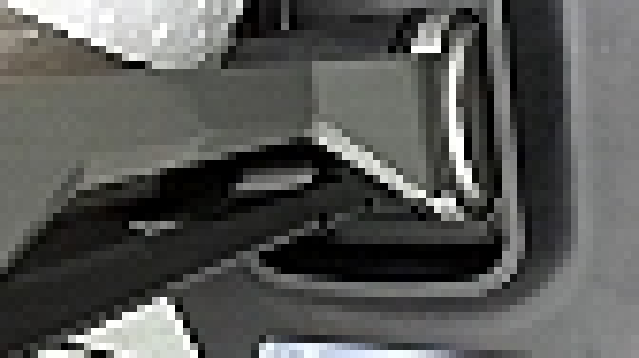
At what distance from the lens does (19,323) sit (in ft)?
0.64

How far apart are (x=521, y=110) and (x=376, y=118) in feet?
0.38

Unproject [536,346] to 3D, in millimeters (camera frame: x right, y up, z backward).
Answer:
(131, -102, -406)

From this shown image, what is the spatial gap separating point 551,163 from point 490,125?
1.84 inches

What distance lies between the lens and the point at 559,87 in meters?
0.38

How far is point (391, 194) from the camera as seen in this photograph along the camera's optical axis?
342 mm

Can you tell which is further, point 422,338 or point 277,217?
point 422,338

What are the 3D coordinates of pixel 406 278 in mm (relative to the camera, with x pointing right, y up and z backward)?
(56, -62, -433)

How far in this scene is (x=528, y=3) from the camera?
0.39 m

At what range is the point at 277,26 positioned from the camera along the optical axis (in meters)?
0.53

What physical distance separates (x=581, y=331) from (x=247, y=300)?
10.32 inches

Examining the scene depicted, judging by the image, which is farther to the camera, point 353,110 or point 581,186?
point 581,186

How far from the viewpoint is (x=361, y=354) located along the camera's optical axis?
0.49 meters

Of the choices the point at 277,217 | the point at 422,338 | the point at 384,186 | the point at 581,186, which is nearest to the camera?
the point at 277,217

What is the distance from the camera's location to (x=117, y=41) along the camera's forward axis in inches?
13.37

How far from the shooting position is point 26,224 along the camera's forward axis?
0.19 metres

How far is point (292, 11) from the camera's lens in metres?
0.54

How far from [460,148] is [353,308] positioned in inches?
7.09

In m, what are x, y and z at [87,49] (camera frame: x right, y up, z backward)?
(-0.103, 0.059, -0.332)

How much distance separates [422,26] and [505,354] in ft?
0.68

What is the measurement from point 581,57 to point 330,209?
17.5 centimetres

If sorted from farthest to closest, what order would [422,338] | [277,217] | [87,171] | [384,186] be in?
[422,338] → [384,186] → [277,217] → [87,171]

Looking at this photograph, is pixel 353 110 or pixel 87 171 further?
pixel 353 110
